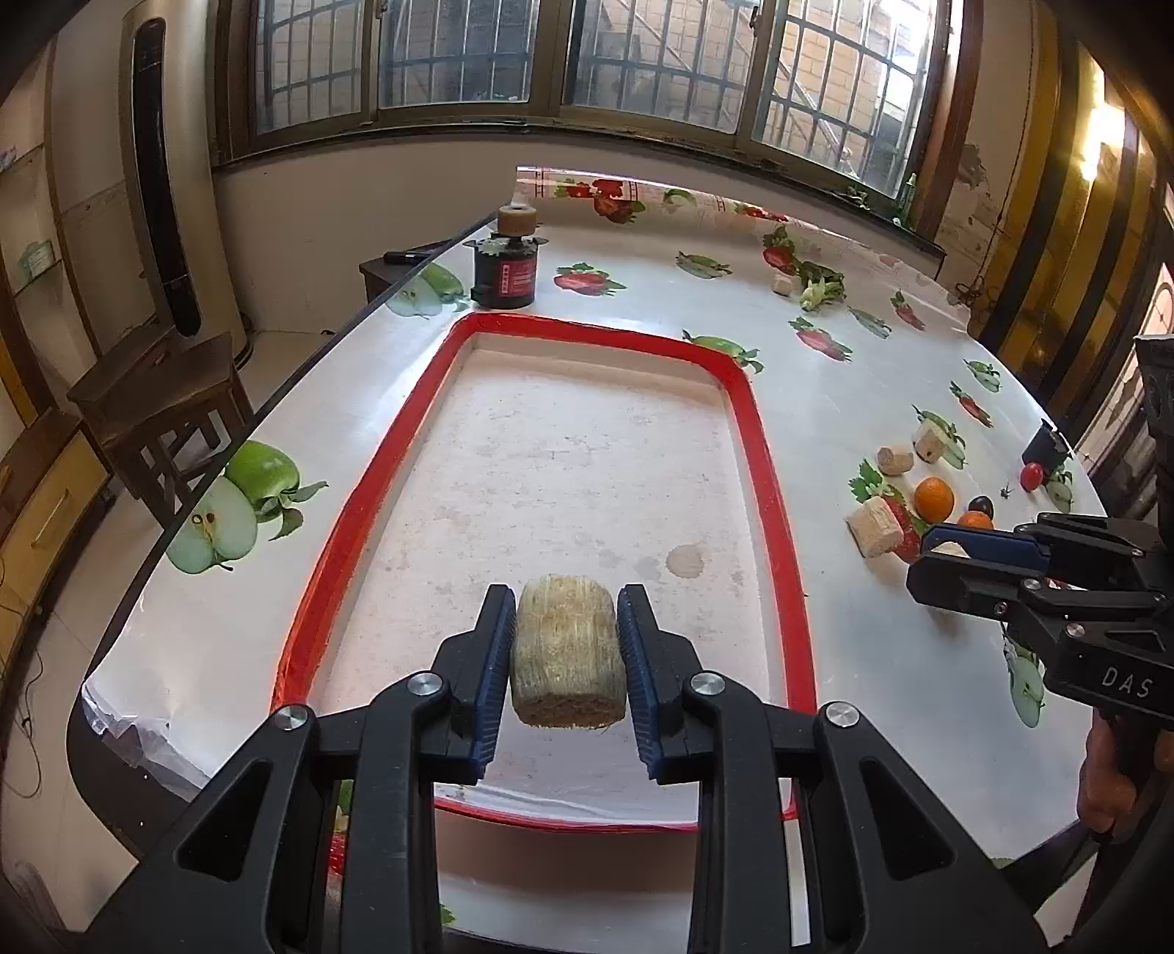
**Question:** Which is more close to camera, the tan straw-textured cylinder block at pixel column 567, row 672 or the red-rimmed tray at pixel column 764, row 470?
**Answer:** tan straw-textured cylinder block

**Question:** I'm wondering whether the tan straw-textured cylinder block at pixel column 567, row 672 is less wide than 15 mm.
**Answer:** no

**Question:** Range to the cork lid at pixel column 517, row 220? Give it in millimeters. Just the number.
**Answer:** 332

